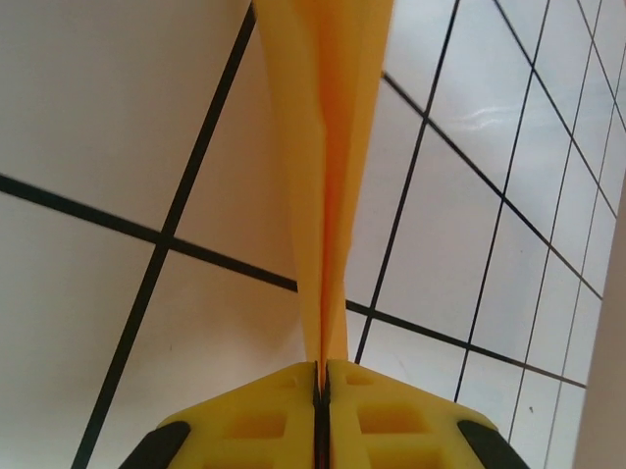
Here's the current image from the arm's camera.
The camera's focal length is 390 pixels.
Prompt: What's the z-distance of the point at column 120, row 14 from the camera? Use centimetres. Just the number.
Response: 10.2

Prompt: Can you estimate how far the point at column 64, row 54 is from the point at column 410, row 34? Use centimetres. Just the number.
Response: 14.7

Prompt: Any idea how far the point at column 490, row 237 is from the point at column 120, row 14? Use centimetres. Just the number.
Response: 22.8

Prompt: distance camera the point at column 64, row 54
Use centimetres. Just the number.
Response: 9.5

